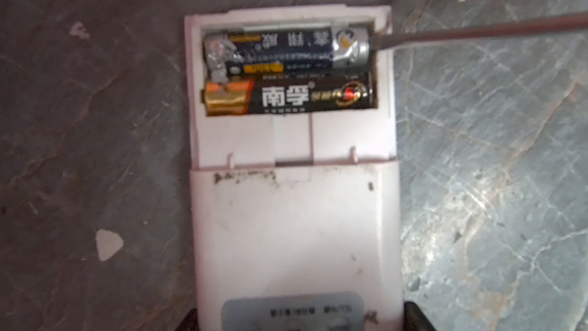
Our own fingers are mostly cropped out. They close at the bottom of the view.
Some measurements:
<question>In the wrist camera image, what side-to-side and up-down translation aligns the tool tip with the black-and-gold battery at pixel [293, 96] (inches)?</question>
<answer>0.0 inches to the left, then 2.4 inches up</answer>
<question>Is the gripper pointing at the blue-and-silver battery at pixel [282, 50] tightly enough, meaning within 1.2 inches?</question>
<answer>no</answer>
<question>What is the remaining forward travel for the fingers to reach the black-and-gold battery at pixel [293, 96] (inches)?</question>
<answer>approx. 0.7 inches</answer>
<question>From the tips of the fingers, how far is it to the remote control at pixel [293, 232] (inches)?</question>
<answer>approx. 1.3 inches</answer>
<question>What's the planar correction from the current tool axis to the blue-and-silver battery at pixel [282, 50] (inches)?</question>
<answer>0.1 inches to the left, then 2.7 inches up</answer>
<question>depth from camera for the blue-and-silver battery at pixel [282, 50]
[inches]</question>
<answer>approx. 3.3 inches</answer>
